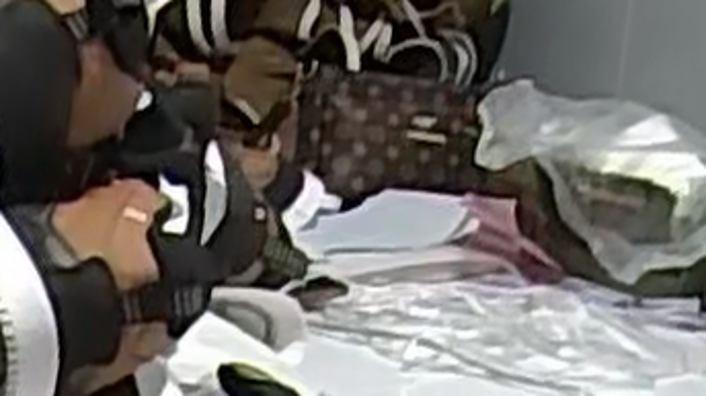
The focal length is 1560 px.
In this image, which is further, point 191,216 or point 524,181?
point 524,181

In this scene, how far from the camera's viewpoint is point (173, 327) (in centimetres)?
75.7

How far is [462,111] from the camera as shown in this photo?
1.85 metres

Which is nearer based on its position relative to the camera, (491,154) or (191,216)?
(191,216)

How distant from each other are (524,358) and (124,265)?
1.894 feet

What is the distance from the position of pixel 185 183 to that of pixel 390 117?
98.8 cm

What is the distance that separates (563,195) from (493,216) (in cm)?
12.9

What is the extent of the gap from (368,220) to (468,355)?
1.750 feet

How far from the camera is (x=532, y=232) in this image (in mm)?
1674

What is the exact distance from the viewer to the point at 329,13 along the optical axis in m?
2.21

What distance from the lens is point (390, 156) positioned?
187.7 centimetres

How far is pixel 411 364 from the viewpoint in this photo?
4.168ft

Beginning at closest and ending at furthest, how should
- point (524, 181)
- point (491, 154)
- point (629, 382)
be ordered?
point (629, 382)
point (491, 154)
point (524, 181)

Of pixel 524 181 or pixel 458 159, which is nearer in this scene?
pixel 524 181

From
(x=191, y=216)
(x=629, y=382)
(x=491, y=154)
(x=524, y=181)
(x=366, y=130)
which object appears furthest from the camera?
(x=366, y=130)

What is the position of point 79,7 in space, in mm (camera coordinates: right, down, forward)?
(-135, -94, 778)

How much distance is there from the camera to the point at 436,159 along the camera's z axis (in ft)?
6.16

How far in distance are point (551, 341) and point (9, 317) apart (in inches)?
28.03

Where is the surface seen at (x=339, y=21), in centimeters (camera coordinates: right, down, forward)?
(-1.8, -24.4, 217.8)

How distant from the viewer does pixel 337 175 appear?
1.88 metres

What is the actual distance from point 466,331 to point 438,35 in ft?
3.36

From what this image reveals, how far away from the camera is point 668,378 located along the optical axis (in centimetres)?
128.9

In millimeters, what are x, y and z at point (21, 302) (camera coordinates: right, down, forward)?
(-150, 48, 709)
